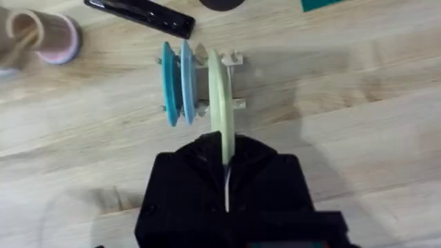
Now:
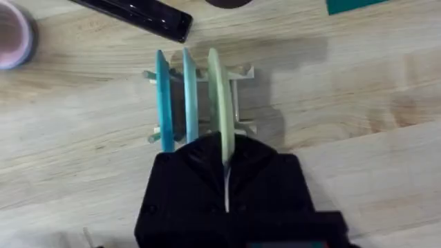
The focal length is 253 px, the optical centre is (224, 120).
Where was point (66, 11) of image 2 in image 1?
[102, 19]
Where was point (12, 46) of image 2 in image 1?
[64, 47]
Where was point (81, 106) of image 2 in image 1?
[112, 90]
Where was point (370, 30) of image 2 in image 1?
[339, 22]
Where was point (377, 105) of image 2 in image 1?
[348, 84]
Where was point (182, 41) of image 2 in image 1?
[187, 38]
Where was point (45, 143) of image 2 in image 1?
[86, 119]
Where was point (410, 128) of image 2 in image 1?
[378, 103]
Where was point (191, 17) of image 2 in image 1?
[193, 19]
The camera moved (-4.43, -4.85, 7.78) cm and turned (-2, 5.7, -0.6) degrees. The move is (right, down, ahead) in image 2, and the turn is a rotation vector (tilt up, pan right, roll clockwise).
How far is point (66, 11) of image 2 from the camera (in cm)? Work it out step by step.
Same point in image 1: (102, 19)
Lens distortion: small
Corrected for the turn = (102, 19) rotated by (2, -5.7, 0.6) degrees = (68, 1)
Disparity in y = 1 − 11 = -10 px
Pixels from centre = 1 − 120 = -119 px
Depth = (focal length × move down − pixels from centre × move ahead) ÷ disparity = (253 × (-4.85) − (-119) × 7.78) ÷ (-10) = (-1227.05 − (-925.82)) ÷ (-10) = -301.23 ÷ (-10) = 30.1 cm
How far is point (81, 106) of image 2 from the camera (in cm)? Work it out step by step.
Same point in image 1: (112, 90)
Lens distortion: small
Corrected for the turn = (112, 90) rotated by (2, -5.7, 0.6) degrees = (80, 78)
Disparity in y = 78 − 106 = -28 px
Pixels from centre = 78 − 120 = -42 px
Depth = (focal length × move down − pixels from centre × move ahead) ÷ disparity = (253 × (-4.85) − (-42) × 7.78) ÷ (-28) = (-1227.05 − (-326.76)) ÷ (-28) = -900.29 ÷ (-28) = 32.2 cm
